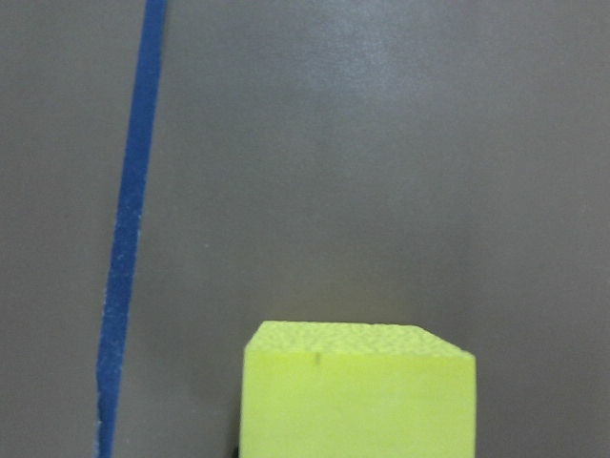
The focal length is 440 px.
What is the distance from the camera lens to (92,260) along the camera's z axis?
6.85 inches

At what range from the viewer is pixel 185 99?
0.181 m

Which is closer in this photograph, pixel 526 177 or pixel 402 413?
pixel 402 413

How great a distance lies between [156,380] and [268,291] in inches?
2.16

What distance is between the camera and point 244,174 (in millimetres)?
179

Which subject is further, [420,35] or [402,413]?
[420,35]

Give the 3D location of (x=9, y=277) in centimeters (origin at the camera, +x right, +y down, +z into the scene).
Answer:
(-11.6, 2.0, 17.2)

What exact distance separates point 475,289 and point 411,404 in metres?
0.081

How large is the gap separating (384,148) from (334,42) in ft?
0.164

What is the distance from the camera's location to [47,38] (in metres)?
0.181

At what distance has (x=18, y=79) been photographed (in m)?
0.179

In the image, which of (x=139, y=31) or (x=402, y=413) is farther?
(x=139, y=31)

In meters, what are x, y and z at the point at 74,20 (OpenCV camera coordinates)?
(-0.096, -0.086, 0.182)

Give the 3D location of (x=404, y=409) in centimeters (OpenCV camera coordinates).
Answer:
(2.5, 4.7, 11.2)

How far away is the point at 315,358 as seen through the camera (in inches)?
4.48

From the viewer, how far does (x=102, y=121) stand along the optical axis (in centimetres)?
17.9

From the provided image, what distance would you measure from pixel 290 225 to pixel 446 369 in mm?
86

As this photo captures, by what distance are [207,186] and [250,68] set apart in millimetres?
53

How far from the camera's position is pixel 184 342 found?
0.172m

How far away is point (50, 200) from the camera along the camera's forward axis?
17.5cm

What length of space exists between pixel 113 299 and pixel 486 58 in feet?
0.603
